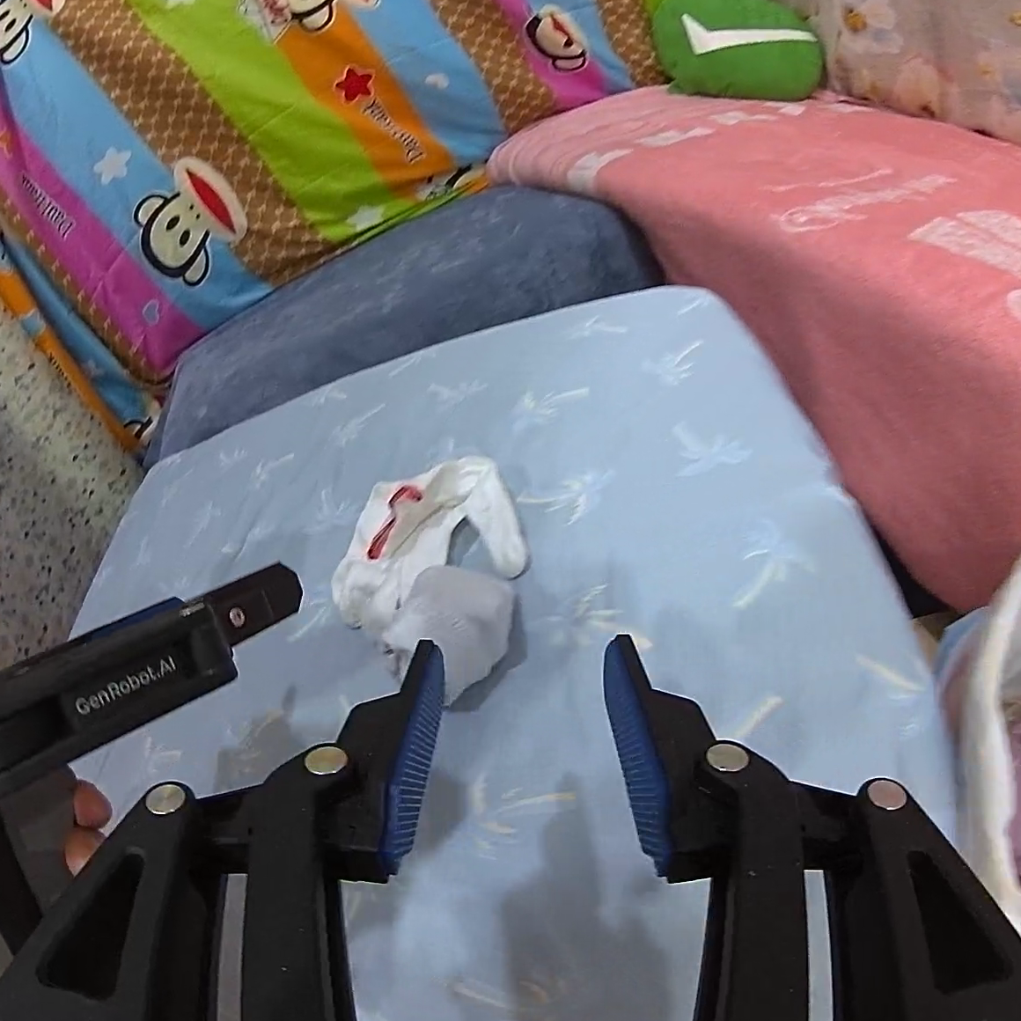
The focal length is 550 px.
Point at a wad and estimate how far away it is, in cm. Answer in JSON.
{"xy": [467, 630], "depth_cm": 22.0}
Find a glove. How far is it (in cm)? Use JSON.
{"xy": [432, 533], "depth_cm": 29.3}
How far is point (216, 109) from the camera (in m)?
0.559
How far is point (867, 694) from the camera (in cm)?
18.6
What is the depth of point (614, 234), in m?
0.637
